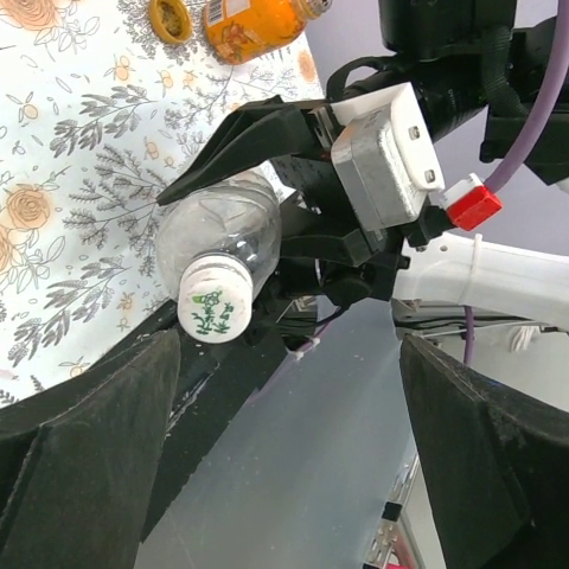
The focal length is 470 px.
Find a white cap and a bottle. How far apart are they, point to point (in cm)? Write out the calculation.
White cap: at (215, 302), depth: about 18.3 cm
Bottle: at (217, 242), depth: about 21.1 cm
Offset in the image plane: about 2.7 cm
Depth offset = 21.1 - 18.3 = 2.8 cm
Distance = sqrt(offset in the image plane^2 + depth offset^2) = sqrt(2.7^2 + 2.8^2) = 3.9 cm
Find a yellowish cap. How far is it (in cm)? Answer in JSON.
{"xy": [170, 18], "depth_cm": 40.5}
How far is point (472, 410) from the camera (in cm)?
9.2
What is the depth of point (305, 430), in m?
0.563
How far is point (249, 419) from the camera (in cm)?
47.9
